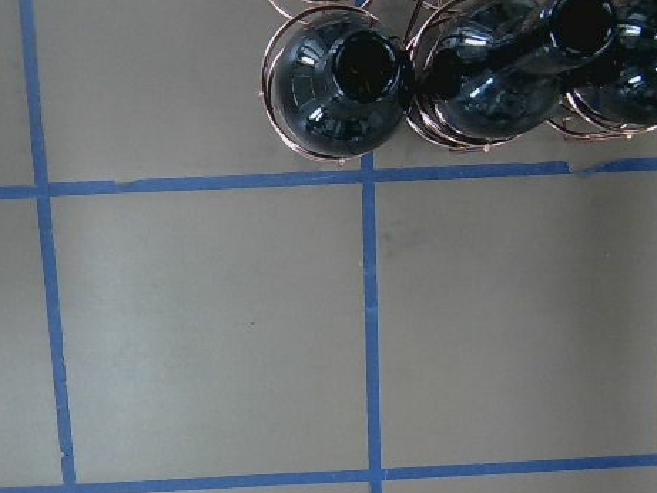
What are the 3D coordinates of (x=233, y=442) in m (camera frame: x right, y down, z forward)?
(-0.076, 0.156, 0.520)

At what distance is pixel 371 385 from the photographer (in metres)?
0.517

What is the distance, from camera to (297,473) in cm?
52.4

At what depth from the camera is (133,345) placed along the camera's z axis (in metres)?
0.509

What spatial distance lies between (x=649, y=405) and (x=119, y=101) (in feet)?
1.560

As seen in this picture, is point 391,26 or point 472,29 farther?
point 391,26

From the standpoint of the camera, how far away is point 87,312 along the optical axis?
506 millimetres

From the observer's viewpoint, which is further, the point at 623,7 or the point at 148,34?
the point at 148,34

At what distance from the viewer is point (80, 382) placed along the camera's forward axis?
20.14 inches

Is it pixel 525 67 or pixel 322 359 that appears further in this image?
pixel 322 359

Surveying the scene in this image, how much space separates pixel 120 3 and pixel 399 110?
264 mm

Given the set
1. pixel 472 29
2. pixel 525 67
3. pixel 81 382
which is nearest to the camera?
pixel 525 67

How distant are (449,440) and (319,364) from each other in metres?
0.122

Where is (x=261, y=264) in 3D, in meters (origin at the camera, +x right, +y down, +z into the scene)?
(-0.051, 0.014, 0.505)

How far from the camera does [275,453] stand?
1.711 ft

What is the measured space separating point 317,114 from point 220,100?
189mm

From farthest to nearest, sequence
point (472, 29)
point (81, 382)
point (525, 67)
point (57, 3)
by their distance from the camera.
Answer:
point (81, 382) > point (57, 3) > point (472, 29) > point (525, 67)

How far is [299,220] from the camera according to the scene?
0.502 metres

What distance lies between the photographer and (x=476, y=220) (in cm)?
50.5

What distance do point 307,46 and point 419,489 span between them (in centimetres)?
36.6

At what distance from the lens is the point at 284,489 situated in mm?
525

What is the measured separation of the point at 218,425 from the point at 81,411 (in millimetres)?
108

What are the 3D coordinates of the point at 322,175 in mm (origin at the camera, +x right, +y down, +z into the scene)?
(-4, -53, 498)
